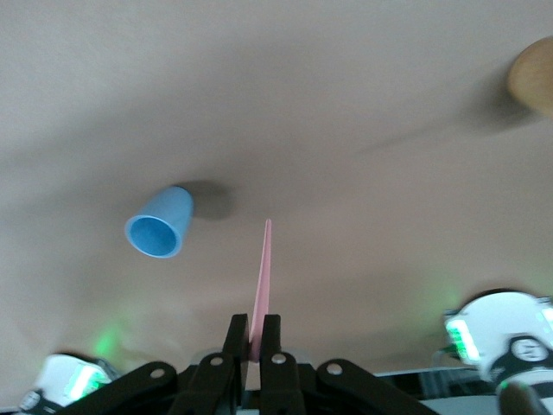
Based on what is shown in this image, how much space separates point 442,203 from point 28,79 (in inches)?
25.38

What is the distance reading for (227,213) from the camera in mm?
574

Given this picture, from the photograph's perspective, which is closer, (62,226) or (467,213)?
(467,213)

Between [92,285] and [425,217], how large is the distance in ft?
2.221

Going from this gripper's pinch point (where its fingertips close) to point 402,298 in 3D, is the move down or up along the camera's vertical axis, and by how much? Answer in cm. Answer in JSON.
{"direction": "down", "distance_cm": 11.6}

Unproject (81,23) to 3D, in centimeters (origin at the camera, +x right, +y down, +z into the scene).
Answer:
(-25.3, -23.8, 42.5)

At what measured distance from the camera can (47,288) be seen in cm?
72.9

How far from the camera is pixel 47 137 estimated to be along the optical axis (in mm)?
523

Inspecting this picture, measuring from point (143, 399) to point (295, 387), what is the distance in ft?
0.150

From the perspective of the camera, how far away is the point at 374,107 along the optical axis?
452 mm

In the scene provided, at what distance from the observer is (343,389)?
0.099 m

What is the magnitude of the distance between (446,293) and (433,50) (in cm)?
44.3

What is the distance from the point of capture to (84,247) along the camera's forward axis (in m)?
0.649

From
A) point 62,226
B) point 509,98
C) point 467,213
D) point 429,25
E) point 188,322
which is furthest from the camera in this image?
point 188,322

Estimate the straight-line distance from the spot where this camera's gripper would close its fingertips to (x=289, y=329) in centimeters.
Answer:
61.1

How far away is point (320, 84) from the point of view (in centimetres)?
44.1

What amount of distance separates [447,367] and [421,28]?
0.724m

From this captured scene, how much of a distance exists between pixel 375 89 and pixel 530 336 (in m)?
0.474

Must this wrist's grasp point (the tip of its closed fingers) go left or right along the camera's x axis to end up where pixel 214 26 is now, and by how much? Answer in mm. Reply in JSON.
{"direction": "left", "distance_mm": 68}

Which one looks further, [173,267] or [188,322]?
[188,322]

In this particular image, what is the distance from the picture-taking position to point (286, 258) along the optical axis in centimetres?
61.9

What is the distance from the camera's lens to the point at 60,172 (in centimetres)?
55.8

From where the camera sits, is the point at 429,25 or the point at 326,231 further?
the point at 326,231

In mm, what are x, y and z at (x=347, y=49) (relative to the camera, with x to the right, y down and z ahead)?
(86, -198, 415)

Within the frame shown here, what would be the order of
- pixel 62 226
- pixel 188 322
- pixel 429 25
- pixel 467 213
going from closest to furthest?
1. pixel 429 25
2. pixel 467 213
3. pixel 62 226
4. pixel 188 322

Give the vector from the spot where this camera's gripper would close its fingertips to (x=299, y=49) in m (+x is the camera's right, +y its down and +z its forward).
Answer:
(0.037, -0.260, 0.256)

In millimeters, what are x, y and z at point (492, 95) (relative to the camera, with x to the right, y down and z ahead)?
(277, -147, 429)
